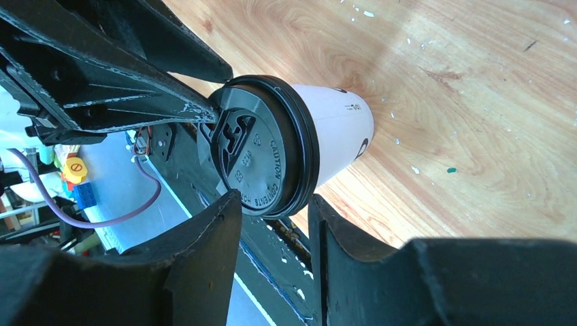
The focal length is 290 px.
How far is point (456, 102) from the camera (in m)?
0.199
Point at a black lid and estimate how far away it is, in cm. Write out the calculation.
Pixel: (263, 139)
Opposite edges: (264, 76), (266, 216)
Size in pixels = sqrt((266 - 264)^2 + (216 - 76)^2) = 140 px
True size ≈ 7.9 cm
Distance from the camera = focal length * true size / size in pixels = 290 * 7.9 / 140 = 16.4 cm
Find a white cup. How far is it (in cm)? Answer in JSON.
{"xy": [341, 115], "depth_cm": 19.2}
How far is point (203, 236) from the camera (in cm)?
8.7
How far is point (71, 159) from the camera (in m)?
0.753
